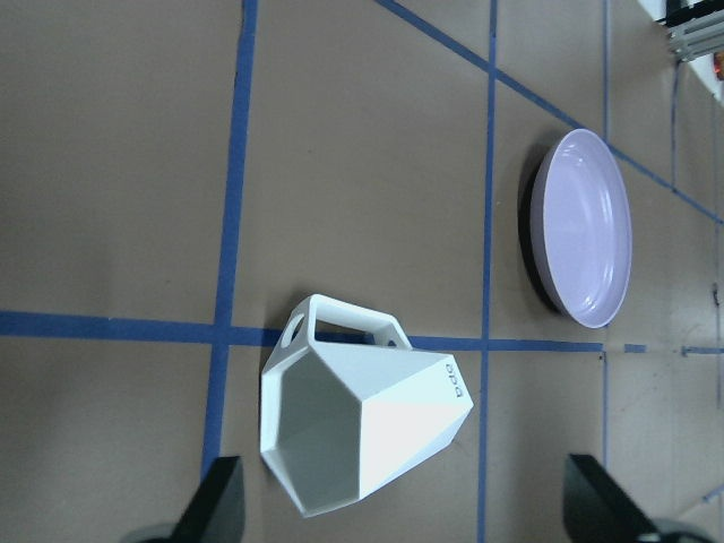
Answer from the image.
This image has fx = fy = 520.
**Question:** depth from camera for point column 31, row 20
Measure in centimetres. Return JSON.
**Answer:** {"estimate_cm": 22.4}

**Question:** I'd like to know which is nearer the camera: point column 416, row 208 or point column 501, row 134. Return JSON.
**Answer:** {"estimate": "point column 416, row 208"}

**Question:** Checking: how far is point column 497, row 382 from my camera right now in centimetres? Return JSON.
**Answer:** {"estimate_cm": 45.2}

